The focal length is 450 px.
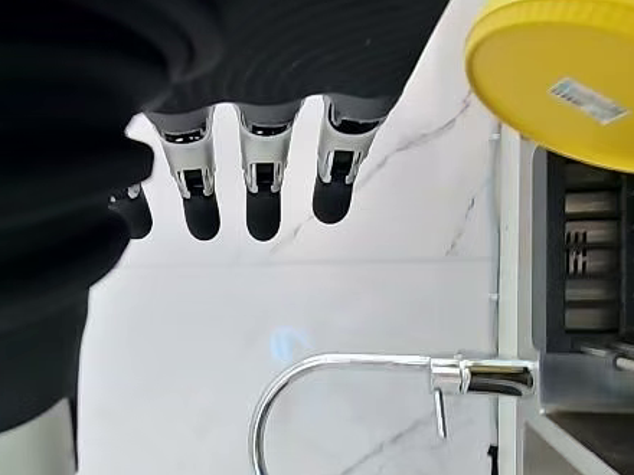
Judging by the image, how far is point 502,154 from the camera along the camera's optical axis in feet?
1.968

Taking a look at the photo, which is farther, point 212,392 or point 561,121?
point 212,392

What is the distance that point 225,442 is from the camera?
2.139 feet

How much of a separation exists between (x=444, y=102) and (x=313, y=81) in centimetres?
55.0

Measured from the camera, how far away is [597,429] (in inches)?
16.27

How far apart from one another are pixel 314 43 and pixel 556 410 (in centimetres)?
47.4

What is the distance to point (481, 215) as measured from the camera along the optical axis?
0.602m

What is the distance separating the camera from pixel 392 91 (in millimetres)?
115

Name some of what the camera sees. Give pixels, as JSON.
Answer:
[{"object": "yellow plate", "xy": [611, 68]}]

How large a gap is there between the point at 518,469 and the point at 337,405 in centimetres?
21.9

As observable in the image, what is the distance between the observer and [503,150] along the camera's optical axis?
60.0cm

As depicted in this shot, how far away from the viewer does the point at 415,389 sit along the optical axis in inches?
24.13

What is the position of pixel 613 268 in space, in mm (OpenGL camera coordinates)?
(250, -29, -433)

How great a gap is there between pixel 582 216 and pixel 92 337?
66.7 centimetres

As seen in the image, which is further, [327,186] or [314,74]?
[327,186]

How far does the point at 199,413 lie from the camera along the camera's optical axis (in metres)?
0.659

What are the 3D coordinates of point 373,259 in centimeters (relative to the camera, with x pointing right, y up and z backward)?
(7.4, -3.1, -62.3)
